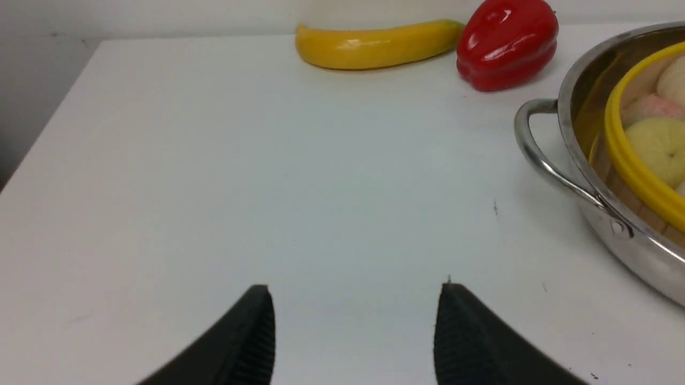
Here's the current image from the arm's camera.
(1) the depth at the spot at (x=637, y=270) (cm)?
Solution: Roughly 28.9 cm
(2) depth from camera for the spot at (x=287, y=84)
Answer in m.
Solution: Roughly 0.477 m
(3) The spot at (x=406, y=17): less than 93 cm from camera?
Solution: Yep
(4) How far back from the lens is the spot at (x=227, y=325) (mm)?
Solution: Roughly 94 mm
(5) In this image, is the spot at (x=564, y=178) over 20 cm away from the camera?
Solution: Yep
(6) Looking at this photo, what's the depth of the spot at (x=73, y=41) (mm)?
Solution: Roughly 557 mm
